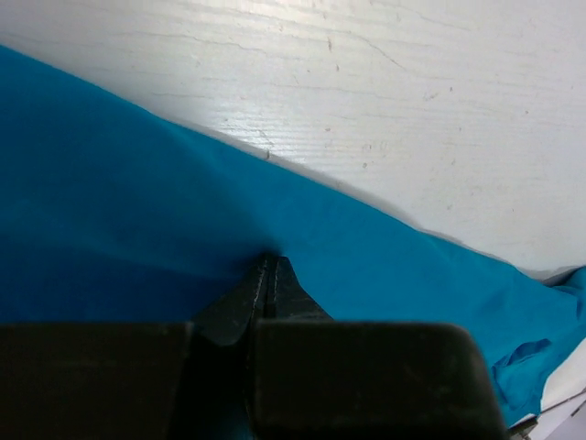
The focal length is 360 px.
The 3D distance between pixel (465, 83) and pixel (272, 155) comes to 86 mm.
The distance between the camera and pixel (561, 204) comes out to 233 mm.
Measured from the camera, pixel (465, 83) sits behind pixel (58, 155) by 49 mm.
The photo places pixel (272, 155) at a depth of 127 mm.
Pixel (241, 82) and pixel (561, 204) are 232 mm apart.
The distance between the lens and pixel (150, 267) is 125 mm.
